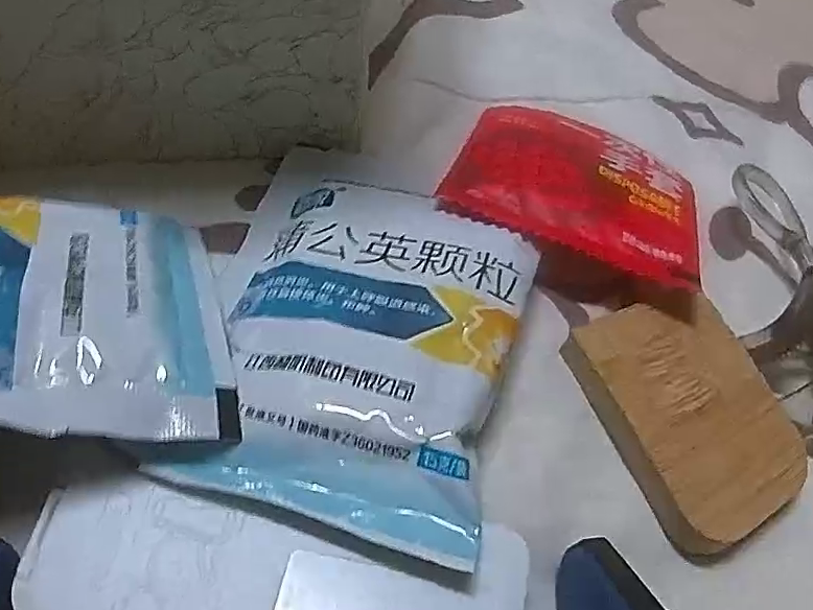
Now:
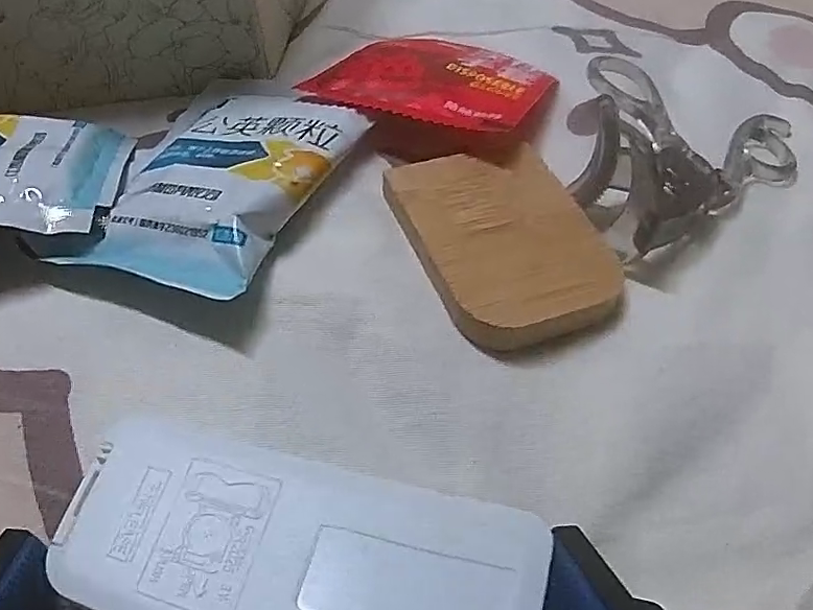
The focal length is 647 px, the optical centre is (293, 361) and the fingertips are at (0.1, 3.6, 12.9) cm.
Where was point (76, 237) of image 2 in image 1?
[200, 444]
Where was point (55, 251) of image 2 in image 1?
[166, 457]
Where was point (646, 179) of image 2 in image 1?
out of view
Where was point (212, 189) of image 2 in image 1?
[399, 380]
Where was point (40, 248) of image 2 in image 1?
[142, 454]
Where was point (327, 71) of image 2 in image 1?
[460, 164]
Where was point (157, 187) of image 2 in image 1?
[307, 363]
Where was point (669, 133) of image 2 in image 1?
out of view
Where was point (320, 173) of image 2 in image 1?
[513, 343]
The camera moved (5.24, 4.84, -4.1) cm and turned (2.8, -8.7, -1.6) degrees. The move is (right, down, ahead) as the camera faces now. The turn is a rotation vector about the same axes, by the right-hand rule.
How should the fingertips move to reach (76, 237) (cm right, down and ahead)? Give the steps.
In image 1: (200, 444)
Lens distortion: small
With the camera's turn undone = (200, 444) rotated by (-2.8, 8.7, 1.6) degrees = (296, 474)
Parallax in y = 474 − 237 = 237 px
Pixels from centre = 474 − 361 = 113 px
Depth = (focal length × move down − pixels from centre × move ahead) ÷ parallax = (647 × 4.84 − 113 × (-4.1)) ÷ 237 = (3131.48 − (-463.3)) ÷ 237 = 3594.78 ÷ 237 = 15.2 cm
Right of the camera ≈ -5.3 cm
Down from the camera ≈ -3.0 cm
From the fingertips = (right, down, depth) − fingertips = (-5.3, -3.0, 15.2) − (0.1, 3.6, 12.9) = (-5.4, -6.6, 2.3) cm
Between the fingers? no
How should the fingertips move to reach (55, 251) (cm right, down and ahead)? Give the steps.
In image 1: (166, 457)
Lens distortion: small
With the camera's turn undone = (166, 457) rotated by (-2.8, 8.7, 1.6) degrees = (262, 485)
Parallax in y = 485 − 251 = 234 px
Pixels from centre = 485 − 361 = 124 px
Depth = (focal length × move down − pixels from centre × move ahead) ÷ parallax = (647 × 4.84 − 124 × (-4.1)) ÷ 234 = (3131.48 − (-508.4)) ÷ 234 = 3639.88 ÷ 234 = 15.6 cm
Right of the camera ≈ -6.1 cm
Down from the camera ≈ -2.8 cm
From the fingertips = (right, down, depth) − fingertips = (-6.1, -2.8, 15.6) − (0.1, 3.6, 12.9) = (-6.2, -6.4, 2.7) cm
Between the fingers? no
